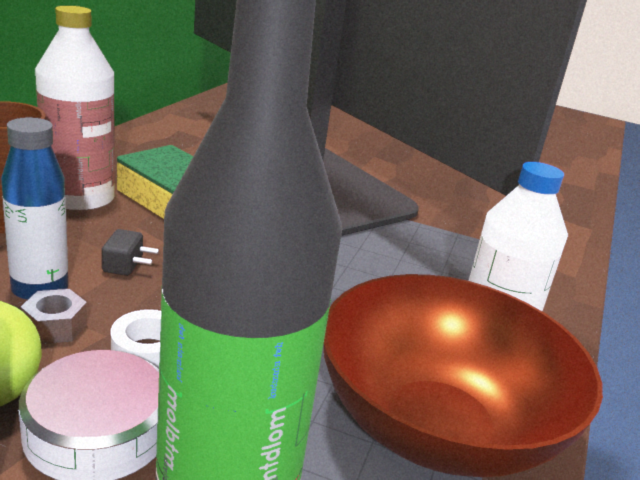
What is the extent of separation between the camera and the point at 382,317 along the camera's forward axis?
52.0 centimetres

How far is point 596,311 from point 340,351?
289 millimetres

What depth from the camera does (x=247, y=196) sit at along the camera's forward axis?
0.870 feet

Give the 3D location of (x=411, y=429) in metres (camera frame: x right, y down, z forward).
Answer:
(0.050, 0.103, 0.380)

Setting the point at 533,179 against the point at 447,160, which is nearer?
the point at 533,179

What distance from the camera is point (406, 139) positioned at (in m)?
0.65

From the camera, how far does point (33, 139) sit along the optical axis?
48.8 centimetres

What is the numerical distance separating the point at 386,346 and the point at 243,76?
303 millimetres

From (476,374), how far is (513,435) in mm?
60

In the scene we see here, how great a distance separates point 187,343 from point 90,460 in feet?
0.44

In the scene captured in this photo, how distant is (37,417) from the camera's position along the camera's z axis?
1.266ft

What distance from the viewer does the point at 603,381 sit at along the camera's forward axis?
2009 mm

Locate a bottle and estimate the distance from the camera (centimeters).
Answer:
(34, 210), 50.6 centimeters

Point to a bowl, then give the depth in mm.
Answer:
(459, 374), 518 mm

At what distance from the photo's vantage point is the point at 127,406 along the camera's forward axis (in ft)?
1.32

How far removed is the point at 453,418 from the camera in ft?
1.57

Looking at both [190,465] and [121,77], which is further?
[121,77]

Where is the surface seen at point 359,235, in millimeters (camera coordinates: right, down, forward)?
(40, -5, 711)

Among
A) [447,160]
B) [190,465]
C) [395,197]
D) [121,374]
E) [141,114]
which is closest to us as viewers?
[190,465]
